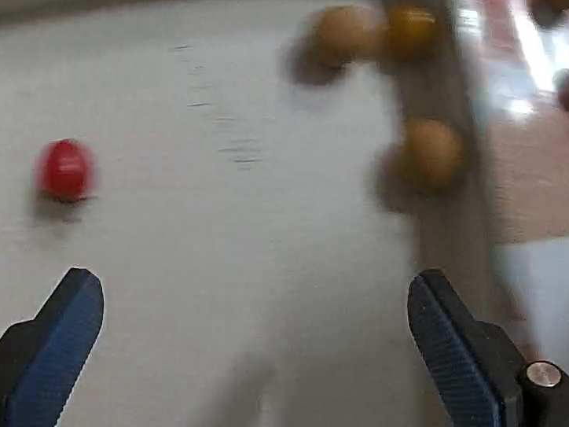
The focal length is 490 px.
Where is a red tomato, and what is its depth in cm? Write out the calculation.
Location: (64, 174)
Endpoints: (61, 200), (70, 139)
Span in the image = √((70 - 61)² + (200 - 139)²) = 62 px
Actual span ≈ 2.3 cm
Distance from the camera = focal length · actual span / span in the image = 490 · 2.3 / 62 = 18.2 cm
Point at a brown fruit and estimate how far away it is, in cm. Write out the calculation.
Location: (431, 157)
Endpoints: (424, 192), (439, 121)
Span in the image = √((439 - 424)² + (192 - 121)²) = 73 px
Actual span ≈ 2.7 cm
Distance from the camera = focal length · actual span / span in the image = 490 · 2.7 / 73 = 18.1 cm
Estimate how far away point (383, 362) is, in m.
0.169
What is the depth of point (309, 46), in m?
0.198
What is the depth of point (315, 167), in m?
0.186
